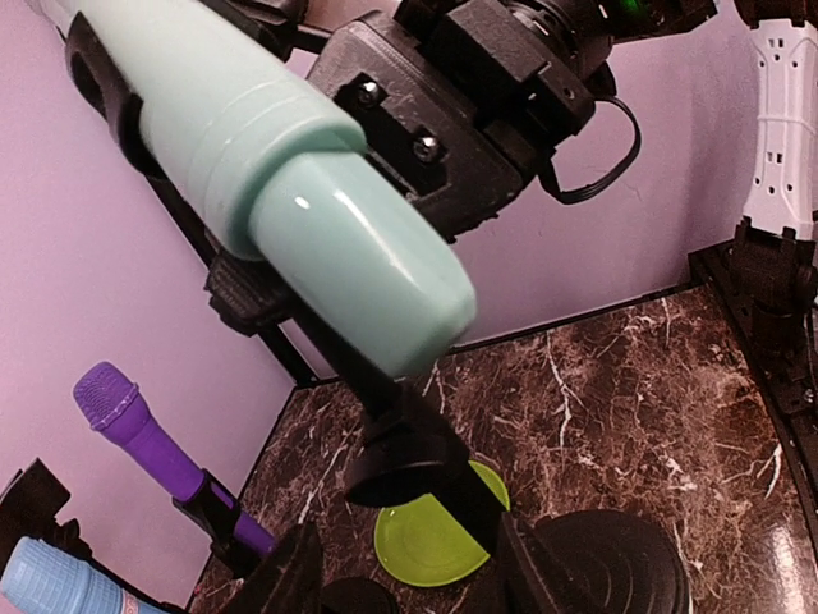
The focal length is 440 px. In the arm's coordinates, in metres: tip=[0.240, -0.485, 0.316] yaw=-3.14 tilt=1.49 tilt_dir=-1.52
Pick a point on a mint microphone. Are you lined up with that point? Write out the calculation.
Mint microphone: pixel (332, 218)
Where the gripper would land if lowered vertically: below the picture
Error right in the picture: about 0.026 m
Error up in the picture: about 0.005 m
Picture right, in the arm's axes = (cos(yaw), sin(yaw)) = (cos(-3.14), sin(-3.14)) = (-1.000, -0.002)
Picture up, in the arm's axes = (-sin(yaw), cos(yaw)) = (0.002, -1.000)
Move = error right * picture right + error up * picture up = 0.026 * (-1.000, -0.002) + 0.005 * (0.002, -1.000) = (-0.026, -0.005) m
Target = tip + move = (0.240, -0.485) + (-0.026, -0.005) = (0.214, -0.490) m
Distance to move = sqrt((-0.026)^2 + (-0.005)^2) = 0.026 m
Lined up (within 0.02 m)? 0.026 >= 0.02, so no
